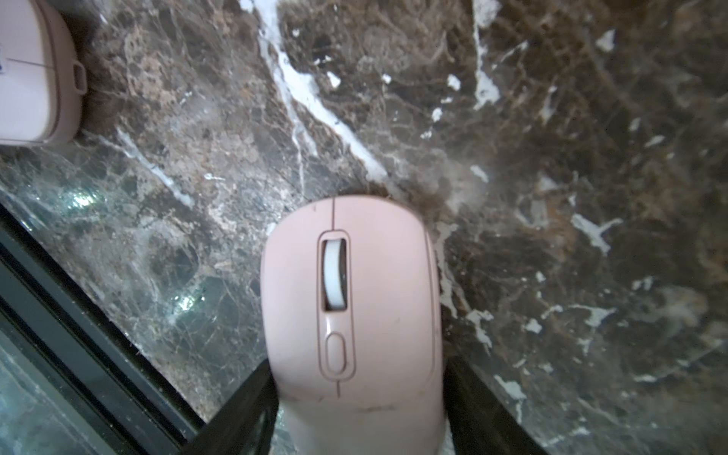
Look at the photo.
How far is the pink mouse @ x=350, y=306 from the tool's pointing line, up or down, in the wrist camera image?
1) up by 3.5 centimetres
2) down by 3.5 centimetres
1)
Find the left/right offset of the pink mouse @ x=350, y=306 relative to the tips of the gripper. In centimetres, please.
left by 0.4 centimetres
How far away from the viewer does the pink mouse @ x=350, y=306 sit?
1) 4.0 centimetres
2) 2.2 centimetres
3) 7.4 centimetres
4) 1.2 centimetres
3)
